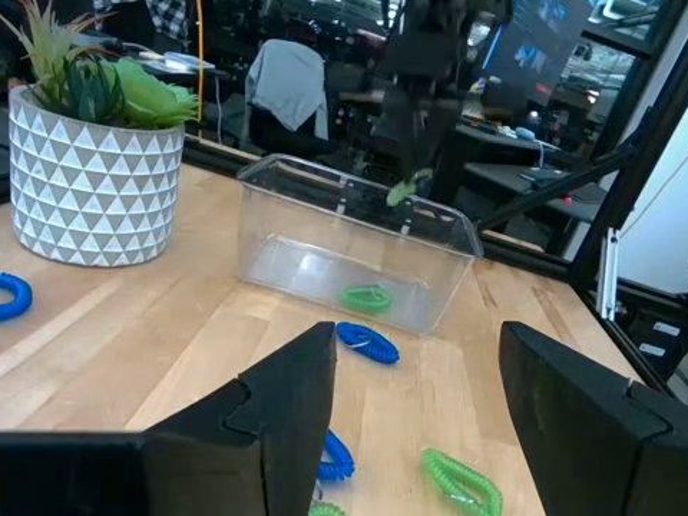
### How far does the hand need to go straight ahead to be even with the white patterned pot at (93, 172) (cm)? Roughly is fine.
27 centimeters

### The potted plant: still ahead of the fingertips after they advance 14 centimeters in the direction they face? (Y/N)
Y

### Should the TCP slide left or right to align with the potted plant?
left

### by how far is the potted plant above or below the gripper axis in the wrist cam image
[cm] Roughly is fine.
up: 4 centimeters

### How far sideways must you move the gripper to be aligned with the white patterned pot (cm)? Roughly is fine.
left: 24 centimeters

